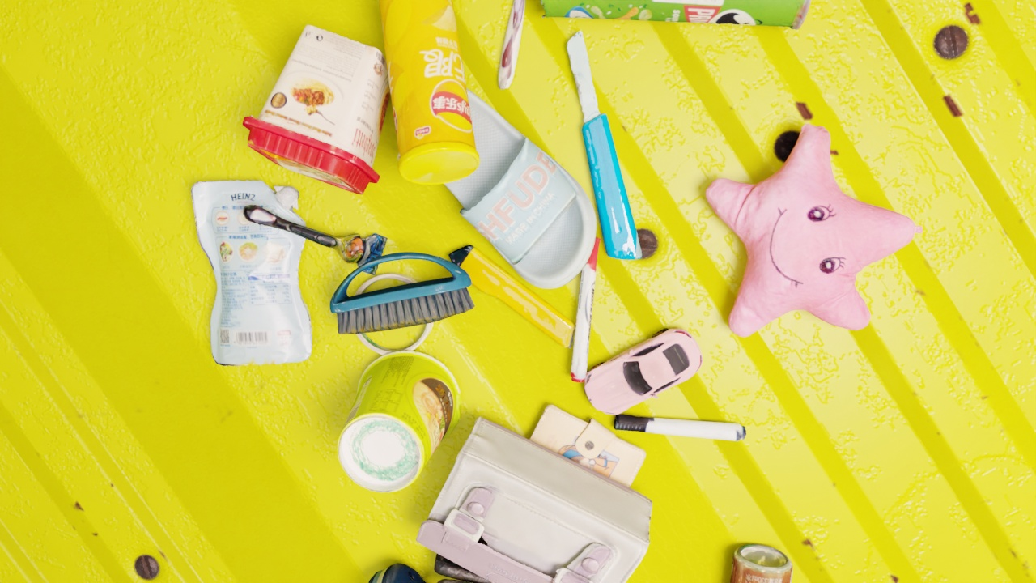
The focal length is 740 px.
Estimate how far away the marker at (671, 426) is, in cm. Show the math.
Edge pixels: (614, 423), (746, 433)
True span across the view ≈ 13.4 cm
Span in pixels = sqrt((746 - 614)^2 + (433 - 423)^2) = 132 px
Distance from the camera = focal length * true span / span in pixels = 740 * 13.4 / 132 = 75.1 cm
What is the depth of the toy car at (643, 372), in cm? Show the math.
Edge pixels: (587, 399), (697, 344)
True span across the view ≈ 12.3 cm
Span in pixels = sqrt((697 - 587)^2 + (399 - 344)^2) = 123 px
Distance from the camera = focal length * true span / span in pixels = 740 * 12.3 / 123 = 74.0 cm
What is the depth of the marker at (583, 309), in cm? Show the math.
Edge pixels: (596, 238), (581, 382)
True span across the view ≈ 14.3 cm
Span in pixels = sqrt((596 - 581)^2 + (382 - 238)^2) = 145 px
Distance from the camera = focal length * true span / span in pixels = 740 * 14.3 / 145 = 73.0 cm
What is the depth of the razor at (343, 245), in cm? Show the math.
Edge pixels: (245, 217), (383, 251)
True span across the view ≈ 14.2 cm
Span in pixels = sqrt((383 - 245)^2 + (251 - 217)^2) = 142 px
Distance from the camera = focal length * true span / span in pixels = 740 * 14.2 / 142 = 74.0 cm
